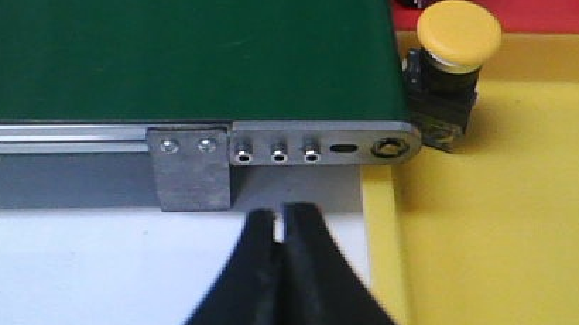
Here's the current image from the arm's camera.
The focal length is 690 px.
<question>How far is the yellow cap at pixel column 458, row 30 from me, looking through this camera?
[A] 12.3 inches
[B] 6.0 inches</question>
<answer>A</answer>
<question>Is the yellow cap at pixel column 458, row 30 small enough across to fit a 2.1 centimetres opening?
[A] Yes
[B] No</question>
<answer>B</answer>
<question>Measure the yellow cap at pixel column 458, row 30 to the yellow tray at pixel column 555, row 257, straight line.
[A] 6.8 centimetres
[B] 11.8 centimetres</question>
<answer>B</answer>
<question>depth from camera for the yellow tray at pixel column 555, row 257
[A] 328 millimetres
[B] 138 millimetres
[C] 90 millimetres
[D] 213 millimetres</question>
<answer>A</answer>
